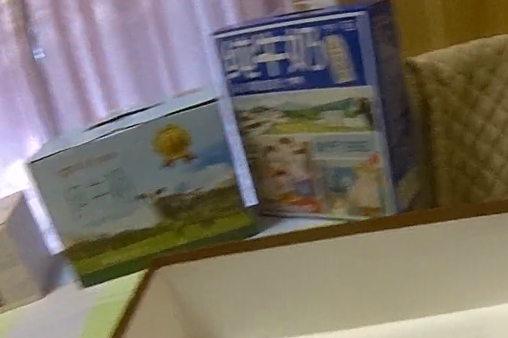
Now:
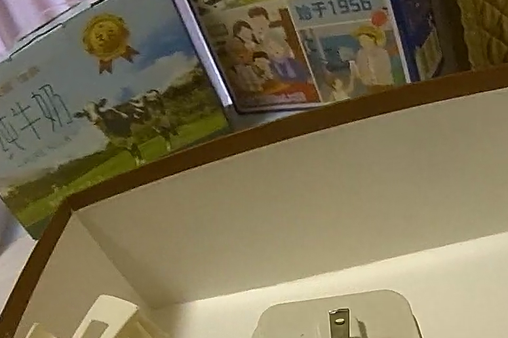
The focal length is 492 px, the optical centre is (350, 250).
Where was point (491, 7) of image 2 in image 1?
[459, 151]
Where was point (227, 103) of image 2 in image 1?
[250, 205]
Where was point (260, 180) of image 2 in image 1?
[291, 266]
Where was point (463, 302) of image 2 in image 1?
out of view
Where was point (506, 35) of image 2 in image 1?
[469, 172]
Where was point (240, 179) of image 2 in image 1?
[279, 263]
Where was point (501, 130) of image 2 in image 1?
[444, 247]
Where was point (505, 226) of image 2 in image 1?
[445, 310]
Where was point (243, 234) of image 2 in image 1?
[273, 300]
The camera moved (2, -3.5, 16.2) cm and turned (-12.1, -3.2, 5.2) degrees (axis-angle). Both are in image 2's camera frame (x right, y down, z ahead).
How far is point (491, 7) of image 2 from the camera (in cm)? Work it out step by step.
Same point in image 1: (459, 151)
Lens distortion: too large to triangulate
Depth ~ 48.4 cm
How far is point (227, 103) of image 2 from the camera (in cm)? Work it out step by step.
Same point in image 1: (250, 205)
Lens distortion: too large to triangulate
Depth ~ 53.6 cm
